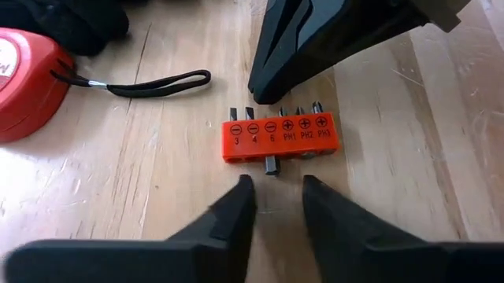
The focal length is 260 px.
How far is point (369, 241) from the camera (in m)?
0.06
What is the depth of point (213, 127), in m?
0.12
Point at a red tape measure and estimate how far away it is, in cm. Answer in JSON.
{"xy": [23, 82], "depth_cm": 11.6}
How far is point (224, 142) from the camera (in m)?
0.11
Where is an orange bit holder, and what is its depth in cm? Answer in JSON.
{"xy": [280, 135], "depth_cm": 10.8}
